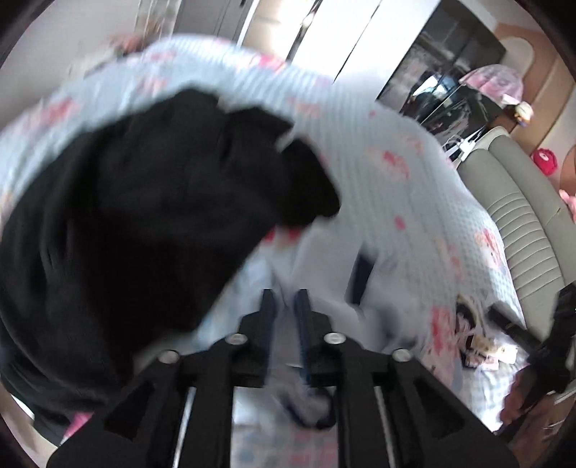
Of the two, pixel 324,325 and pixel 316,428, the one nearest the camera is pixel 324,325.
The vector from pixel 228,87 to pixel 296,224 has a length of 0.519 m.
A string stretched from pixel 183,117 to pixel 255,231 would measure 0.177 m.
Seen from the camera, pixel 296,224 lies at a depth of 0.328 m.
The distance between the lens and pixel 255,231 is 0.275 m.
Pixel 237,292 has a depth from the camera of 0.247 m.
